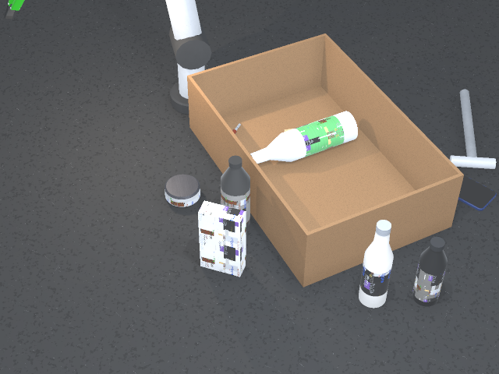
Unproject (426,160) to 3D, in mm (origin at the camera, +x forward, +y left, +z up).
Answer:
(2107, -414, 61)

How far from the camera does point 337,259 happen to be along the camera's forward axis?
1.981 m

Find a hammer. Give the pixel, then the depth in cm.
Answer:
(470, 139), 229.8 cm

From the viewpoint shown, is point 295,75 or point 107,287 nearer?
point 107,287

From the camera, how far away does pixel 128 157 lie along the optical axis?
89.76 inches

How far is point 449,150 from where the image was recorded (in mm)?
2306

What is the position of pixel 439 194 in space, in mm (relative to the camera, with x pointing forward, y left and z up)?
(2003, -421, -16)

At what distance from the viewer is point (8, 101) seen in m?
2.434

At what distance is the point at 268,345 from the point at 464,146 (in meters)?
0.801

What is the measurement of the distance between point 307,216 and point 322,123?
0.262 metres

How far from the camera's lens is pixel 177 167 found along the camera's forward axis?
2.257 meters

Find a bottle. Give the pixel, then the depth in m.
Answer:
(430, 273), 1.876 m

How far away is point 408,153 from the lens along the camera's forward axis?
2171 millimetres

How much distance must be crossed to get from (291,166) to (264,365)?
23.27 inches

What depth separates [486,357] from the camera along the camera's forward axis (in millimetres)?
1860

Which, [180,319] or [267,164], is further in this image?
[267,164]

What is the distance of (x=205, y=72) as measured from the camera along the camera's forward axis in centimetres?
225.5

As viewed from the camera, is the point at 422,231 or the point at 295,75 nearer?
the point at 422,231

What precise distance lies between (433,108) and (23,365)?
4.125 feet
